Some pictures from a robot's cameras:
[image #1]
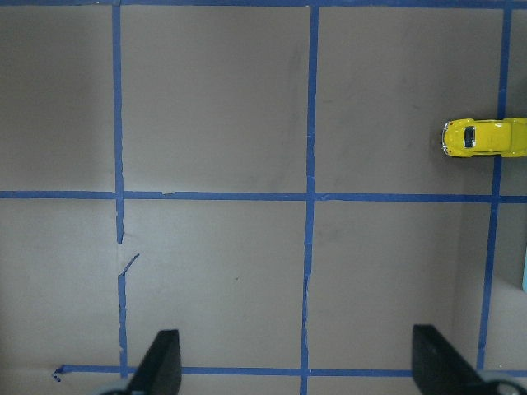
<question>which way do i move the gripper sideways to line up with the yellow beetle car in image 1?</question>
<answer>right</answer>
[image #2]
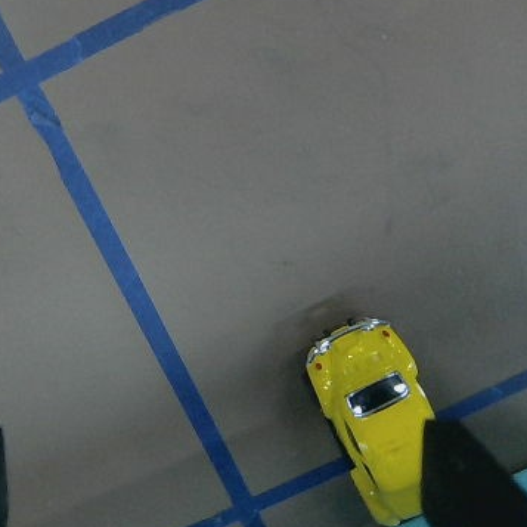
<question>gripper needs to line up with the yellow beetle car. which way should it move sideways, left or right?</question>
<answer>right</answer>
